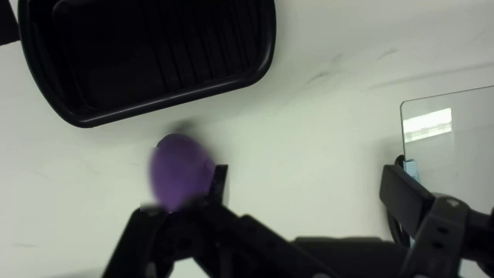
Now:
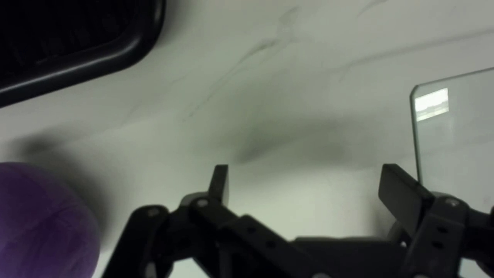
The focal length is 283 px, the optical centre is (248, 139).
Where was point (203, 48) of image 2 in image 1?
[286, 75]
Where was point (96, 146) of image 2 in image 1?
[219, 129]
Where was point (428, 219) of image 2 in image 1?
on the gripper
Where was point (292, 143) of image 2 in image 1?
[335, 131]
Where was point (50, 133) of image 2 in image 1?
[194, 121]
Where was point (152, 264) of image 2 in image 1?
on the gripper
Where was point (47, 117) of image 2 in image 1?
[194, 112]
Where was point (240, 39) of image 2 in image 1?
[308, 71]
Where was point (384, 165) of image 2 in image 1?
on the gripper
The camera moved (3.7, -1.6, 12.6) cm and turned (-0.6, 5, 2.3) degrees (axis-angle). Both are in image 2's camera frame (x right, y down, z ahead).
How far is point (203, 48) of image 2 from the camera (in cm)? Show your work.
Same point in image 1: (286, 75)
Lens distortion: small
Without the rotation = (286, 75) rotated by (0.6, -5, -2.3) degrees = (259, 71)
Disparity in x = 259 − 203 = 56 px
Pixels from centre = 259 − 248 = 11 px
Depth = (focal length × move right − pixels from centre × move ahead) / disparity = (283 × 3.7 − 11 × 12.6) / 56 = (1047.1 − 138.6) / 56 = 908.5 / 56 = 16.2 cm
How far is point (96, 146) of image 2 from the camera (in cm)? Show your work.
Same point in image 1: (219, 129)
Lens distortion: small
Without the rotation = (219, 129) rotated by (0.6, -5, -2.3) degrees = (193, 128)
Disparity in x = 193 − 96 = 97 px
Pixels from centre = 193 − 248 = -55 px
Depth = (focal length × move right − pixels from centre × move ahead) / disparity = (283 × 3.7 − (-55) × 12.6) / 97 = (1047.1 − (-693)) / 97 = 1740.1 / 97 = 17.9 cm
